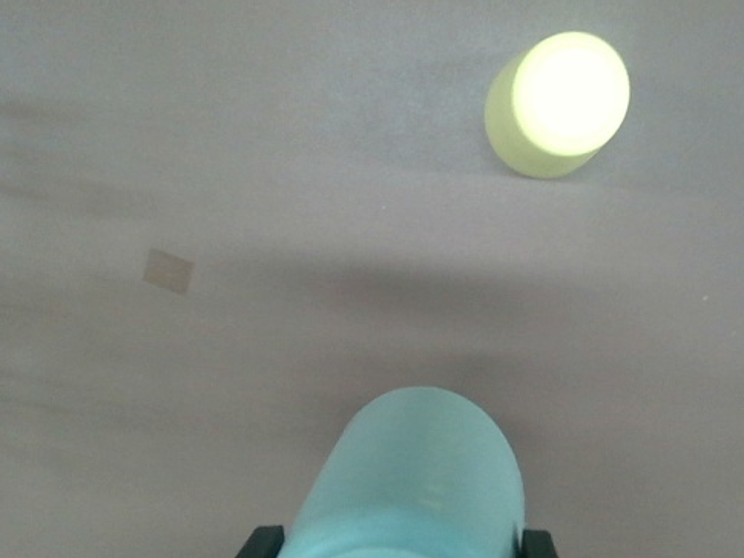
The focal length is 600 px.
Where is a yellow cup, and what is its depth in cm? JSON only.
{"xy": [559, 97], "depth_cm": 28.2}
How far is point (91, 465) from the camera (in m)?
0.426
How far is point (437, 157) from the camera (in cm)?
36.9
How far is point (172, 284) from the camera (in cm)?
39.1
